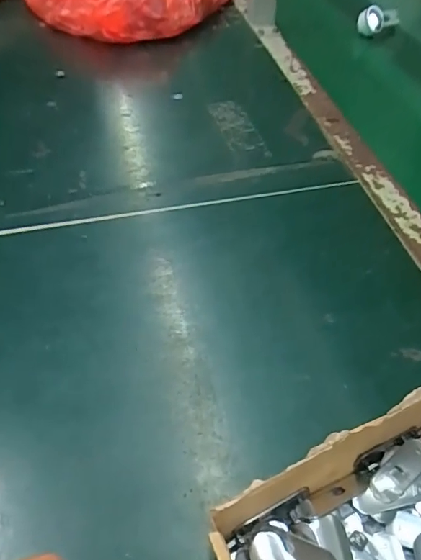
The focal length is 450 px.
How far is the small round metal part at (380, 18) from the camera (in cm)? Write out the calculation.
Edge pixels: (356, 21), (399, 21)
Real size: about 7.0 cm
Size in pixels = 399 - 356 = 43 px
Depth = focal length * real size / size in pixels = 450 * 7.0 / 43 = 73.3 cm
